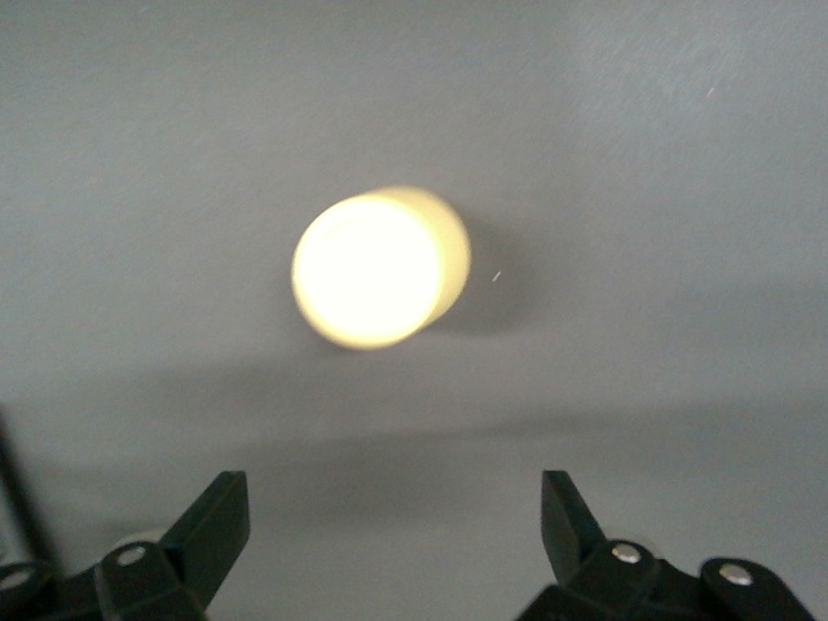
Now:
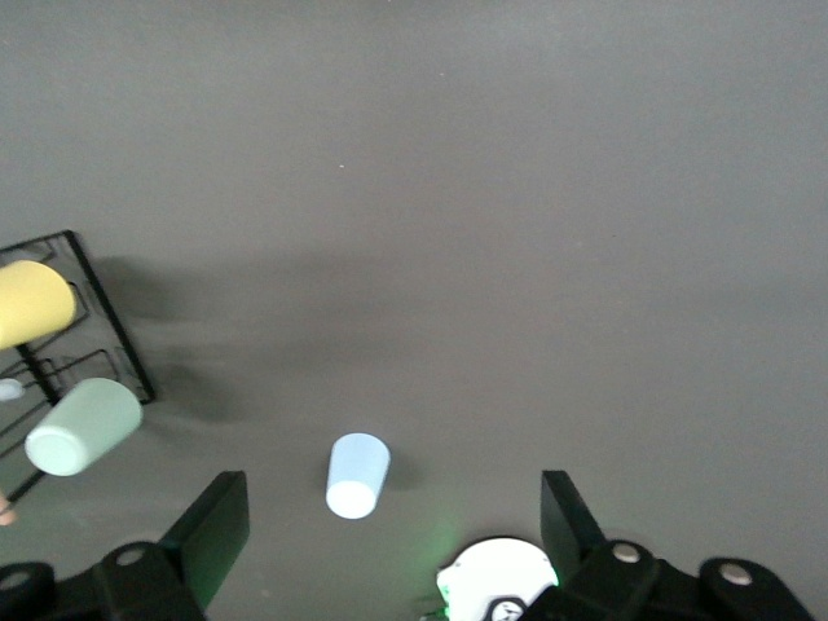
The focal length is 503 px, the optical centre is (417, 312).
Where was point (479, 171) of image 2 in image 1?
[776, 278]
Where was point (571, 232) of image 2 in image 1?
out of view
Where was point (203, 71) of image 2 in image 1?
[244, 111]
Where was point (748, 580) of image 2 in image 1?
on the gripper
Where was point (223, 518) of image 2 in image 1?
on the gripper
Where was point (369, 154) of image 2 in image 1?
[554, 252]
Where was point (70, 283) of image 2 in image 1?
out of view
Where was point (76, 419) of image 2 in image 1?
out of view
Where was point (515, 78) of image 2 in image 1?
out of view
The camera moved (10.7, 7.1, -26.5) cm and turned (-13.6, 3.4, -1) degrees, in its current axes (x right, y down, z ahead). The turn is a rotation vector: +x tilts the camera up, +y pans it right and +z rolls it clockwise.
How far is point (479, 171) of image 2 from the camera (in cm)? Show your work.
Match in image 1: (776, 278)
Lens distortion: small
Without the rotation = (776, 278) rotated by (13.6, -3.4, 1) degrees = (748, 164)
Parallax in x = 748 − 479 = 269 px
Pixels from centre = 748 − 417 = 331 px
Depth = (focal length × move right − pixels from centre × move ahead) ÷ parallax = (503 × 10.7 − 331 × (-26.5)) ÷ 269 = (5382.1 − (-8771.5)) ÷ 269 = 14153.6 ÷ 269 = 52.6 cm
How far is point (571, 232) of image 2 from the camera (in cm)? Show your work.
Match in image 1: out of view, so can't triangulate
Depth ≈ 54.3 cm
